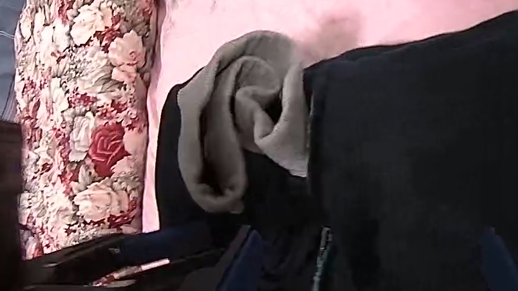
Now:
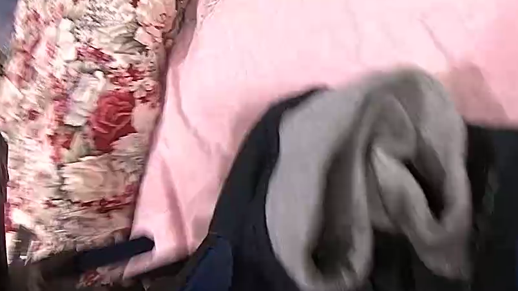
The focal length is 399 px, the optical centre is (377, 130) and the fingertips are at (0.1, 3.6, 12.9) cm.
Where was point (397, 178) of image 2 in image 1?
[250, 110]
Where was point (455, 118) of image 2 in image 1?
[295, 57]
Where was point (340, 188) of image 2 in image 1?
[218, 129]
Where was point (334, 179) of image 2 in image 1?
[206, 125]
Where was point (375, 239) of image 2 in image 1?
[247, 161]
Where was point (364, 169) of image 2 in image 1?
[231, 114]
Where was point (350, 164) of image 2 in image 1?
[220, 113]
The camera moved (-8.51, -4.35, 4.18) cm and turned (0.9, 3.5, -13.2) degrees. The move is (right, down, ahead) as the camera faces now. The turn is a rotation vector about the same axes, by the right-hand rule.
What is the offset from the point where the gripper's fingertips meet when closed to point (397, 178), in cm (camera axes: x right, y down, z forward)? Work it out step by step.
In image 1: (250, 110)
Lens distortion: small
With the camera's turn undone = (250, 110) rotated by (-0.9, -3.5, 13.2) degrees = (230, 84)
Disparity in x = 230 - 397 = -167 px
Pixels from centre = 230 - 377 = -147 px
Depth = (focal length * move right - pixels from centre * move ahead) / disparity = (399 * (-8.51) - (-147) * 4.18) / (-167) = (-3395.49 - (-614.46)) / (-167) = -2781.03 / (-167) = 16.7 cm
Right of the camera = (x - centre x) * depth / focal length = (397 - 377) * 16.7 / 399 = 0.8 cm
Down from the camera = (y - centre y) * depth / focal length = (178 - 130) * 16.7 / 399 = 2.0 cm
From the fingertips = (right, down, depth) - fingertips = (0.8, 2.0, 16.7) - (0.1, 3.6, 12.9) = (0.7, -1.6, 3.8) cm
Between the fingers? no
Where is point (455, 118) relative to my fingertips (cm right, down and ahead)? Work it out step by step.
In image 1: (295, 57)
Lens distortion: small
With the camera's turn undone = (295, 57) rotated by (-0.9, -3.5, 13.2) degrees = (288, 43)
Disparity in x = 288 - 455 = -167 px
Pixels from centre = 288 - 377 = -89 px
Depth = (focal length * move right - pixels from centre * move ahead) / disparity = (399 * (-8.51) - (-89) * 4.18) / (-167) = (-3395.49 - (-372.02)) / (-167) = -3023.47 / (-167) = 18.1 cm
Right of the camera = (x - centre x) * depth / focal length = (455 - 377) * 18.1 / 399 = 3.5 cm
Down from the camera = (y - centre y) * depth / focal length = (118 - 130) * 18.1 / 399 = -0.5 cm
From the fingertips = (right, down, depth) - fingertips = (3.5, -0.5, 18.1) - (0.1, 3.6, 12.9) = (3.4, -4.1, 5.2) cm
Between the fingers? no
